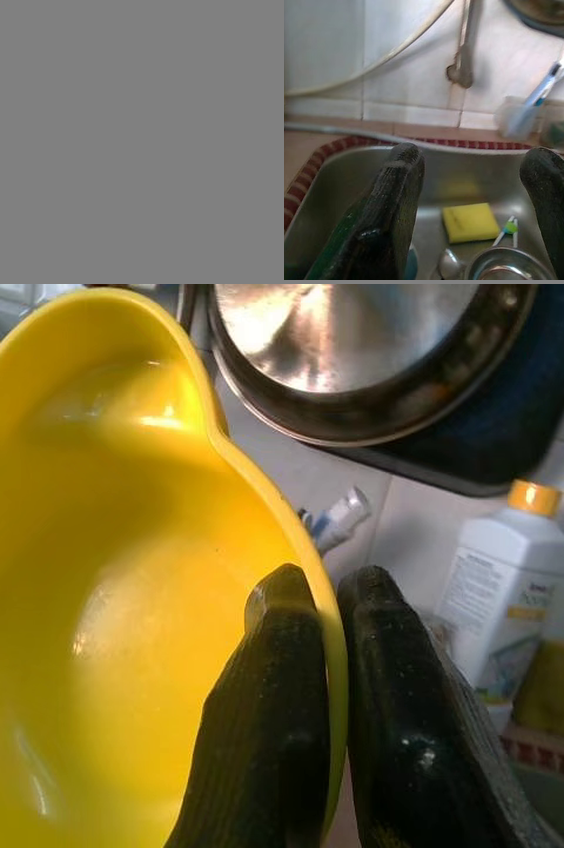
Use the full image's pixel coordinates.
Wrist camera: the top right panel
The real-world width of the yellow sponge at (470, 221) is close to 9.8 cm.
